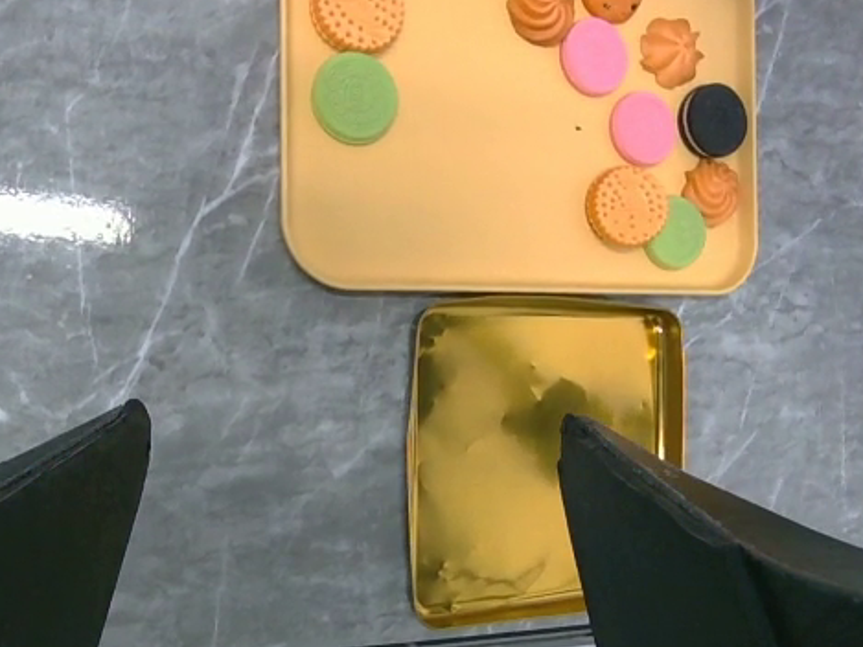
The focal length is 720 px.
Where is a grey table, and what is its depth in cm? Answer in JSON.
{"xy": [54, 100], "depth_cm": 32.4}
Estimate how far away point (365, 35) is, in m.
0.362
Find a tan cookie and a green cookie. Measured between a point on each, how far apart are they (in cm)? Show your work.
Tan cookie: at (359, 4), depth ~ 36.1 cm
Green cookie: at (356, 100), depth ~ 36.3 cm
Gap across the image ~ 4.8 cm
Depth gap = 36.3 - 36.1 = 0.2 cm
Total distance = sqrt(gap across the image**2 + depth gap**2) = sqrt(4.8**2 + 0.2**2) = 4.8 cm
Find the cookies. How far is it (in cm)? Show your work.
Position in the image: (595, 56)
Edges: (570, 32), (619, 81)
Size in pixels = sqrt((619 - 570)**2 + (81 - 32)**2) = 69 px
Real size ~ 4.1 cm
Depth = focal length * real size / size in pixels = 720 * 4.1 / 69 = 42.8 cm
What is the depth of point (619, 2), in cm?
42.2
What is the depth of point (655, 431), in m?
0.441
